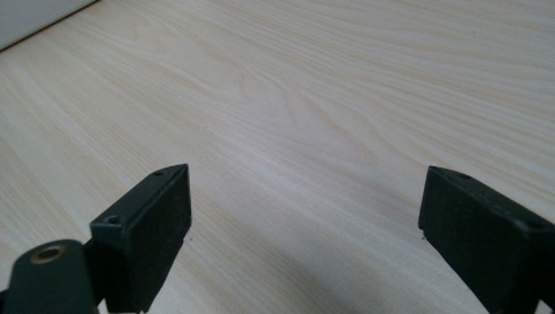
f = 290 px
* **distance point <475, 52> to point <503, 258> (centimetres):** 20
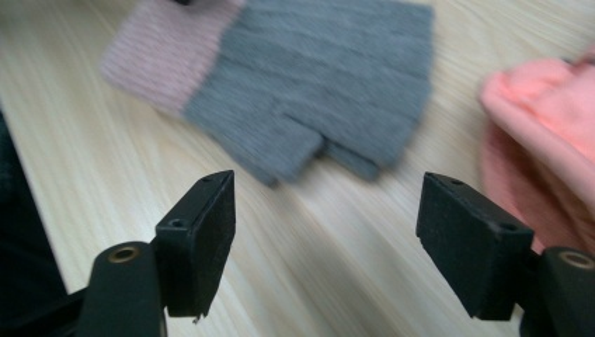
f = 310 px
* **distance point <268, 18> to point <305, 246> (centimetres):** 12
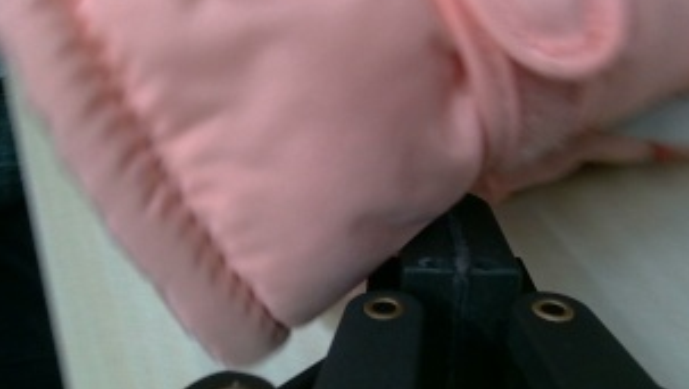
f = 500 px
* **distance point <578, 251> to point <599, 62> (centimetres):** 6
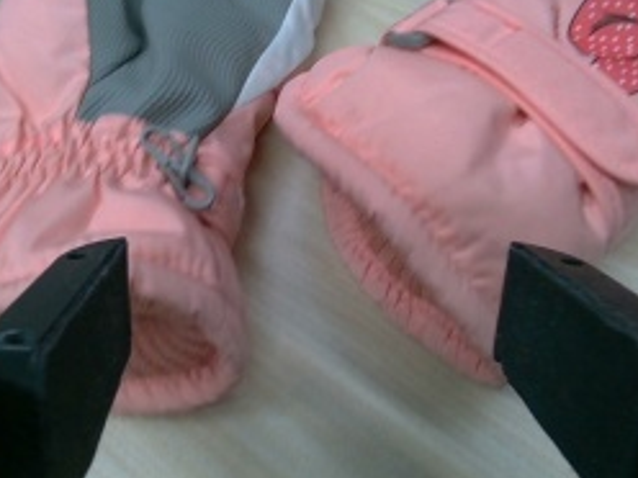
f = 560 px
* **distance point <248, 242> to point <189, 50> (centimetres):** 6
